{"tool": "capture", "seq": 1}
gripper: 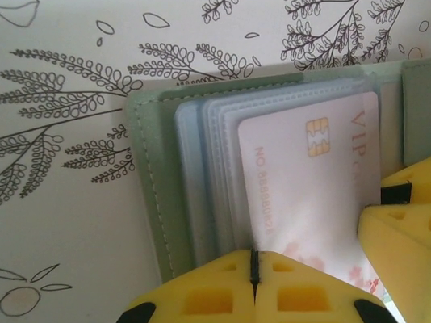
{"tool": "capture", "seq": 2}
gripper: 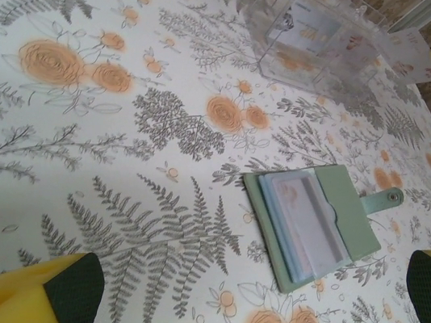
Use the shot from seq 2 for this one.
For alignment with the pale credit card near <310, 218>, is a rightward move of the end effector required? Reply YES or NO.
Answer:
YES
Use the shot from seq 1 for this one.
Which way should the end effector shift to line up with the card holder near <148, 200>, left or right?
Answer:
left
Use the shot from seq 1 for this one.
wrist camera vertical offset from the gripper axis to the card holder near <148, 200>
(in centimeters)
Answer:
up by 2.0
